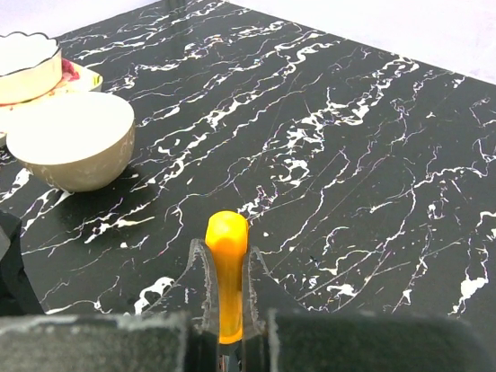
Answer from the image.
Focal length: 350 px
For the cream bowl seen at x=72, y=138, the width is 4.3 inches.
In this image, the depth of the cream bowl seen at x=72, y=138 is roughly 14.4 inches.
